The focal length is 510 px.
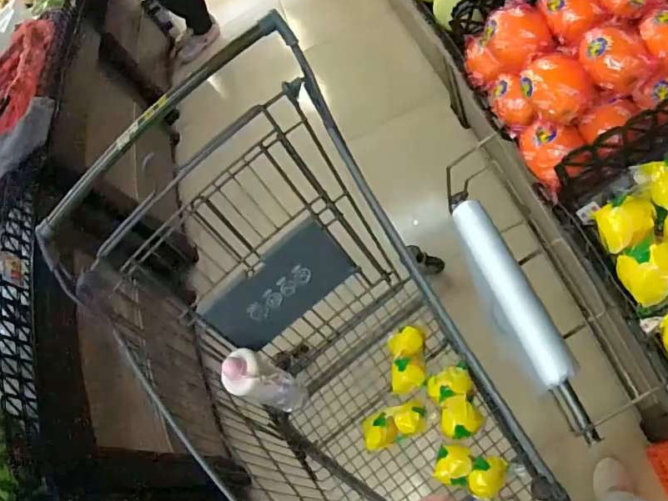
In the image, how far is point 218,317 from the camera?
900mm

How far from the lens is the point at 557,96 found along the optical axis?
51.4 centimetres

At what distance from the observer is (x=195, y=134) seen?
2.66 meters

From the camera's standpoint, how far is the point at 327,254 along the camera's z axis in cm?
92.1

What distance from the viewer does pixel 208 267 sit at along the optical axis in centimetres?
85.8
